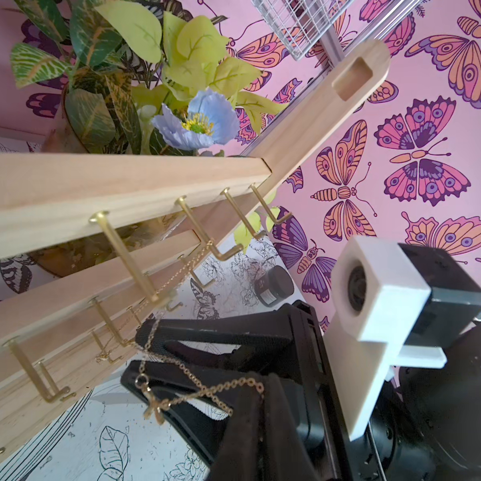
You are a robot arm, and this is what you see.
<question>Before grasping the potted plant, should you move the gripper right?
A) Yes
B) No</question>
<answer>B</answer>
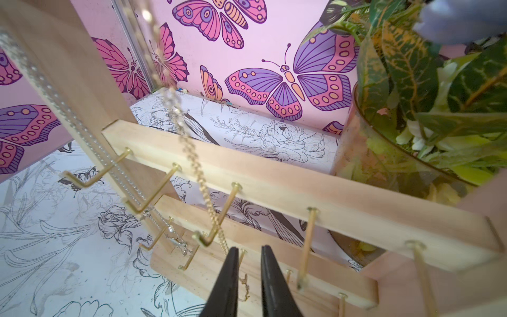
<question>Before grasping the hook @ column 310, row 228, should you move the gripper right?
A) Yes
B) No</question>
<answer>A</answer>
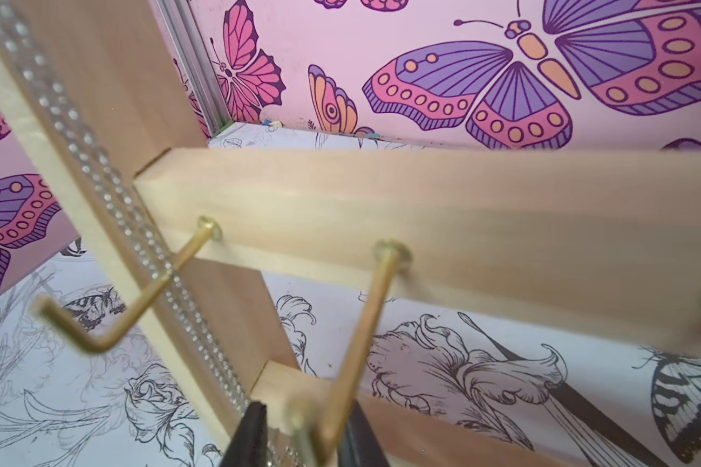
<question>Before grasping the gold hook @ column 124, row 322, should you move the gripper right?
A) Yes
B) No</question>
<answer>B</answer>
